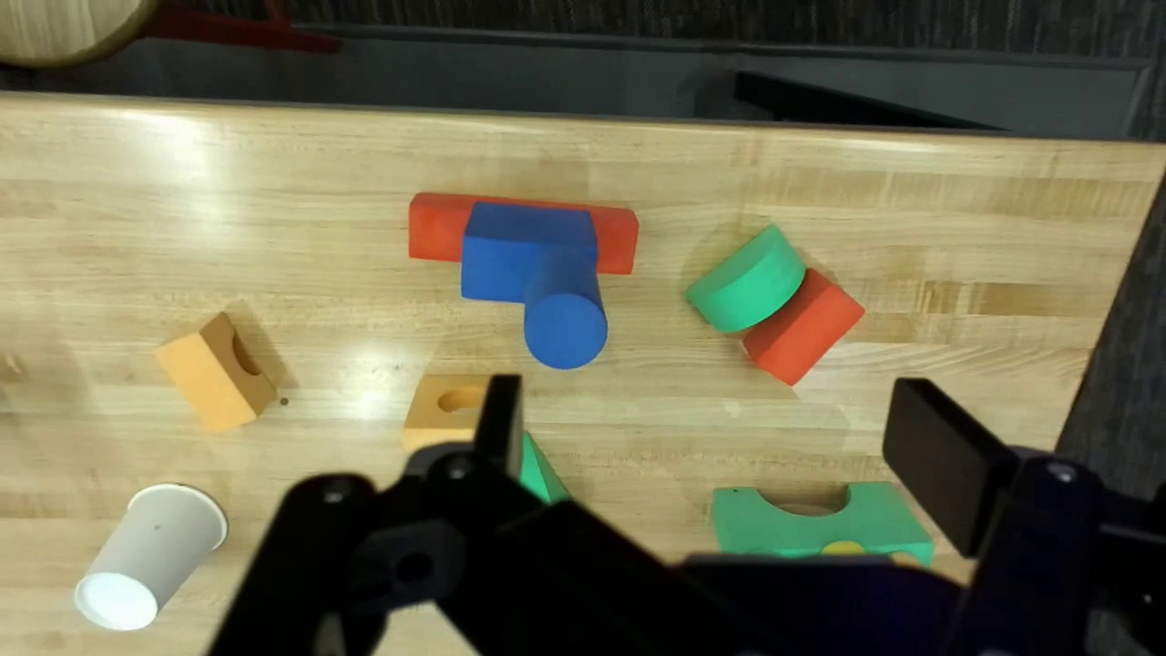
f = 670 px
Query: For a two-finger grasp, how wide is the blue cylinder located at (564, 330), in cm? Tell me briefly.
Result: 3.4 centimetres, roughly.
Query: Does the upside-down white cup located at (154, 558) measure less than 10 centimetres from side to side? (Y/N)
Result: Y
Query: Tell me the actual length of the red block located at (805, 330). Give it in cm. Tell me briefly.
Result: Roughly 7.8 centimetres.
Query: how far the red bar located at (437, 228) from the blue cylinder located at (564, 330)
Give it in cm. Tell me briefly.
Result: approx 16.8 centimetres
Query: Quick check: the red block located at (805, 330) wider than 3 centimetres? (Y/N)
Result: Y
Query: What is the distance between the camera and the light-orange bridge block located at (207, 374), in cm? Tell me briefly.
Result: Maybe 46.9 centimetres.
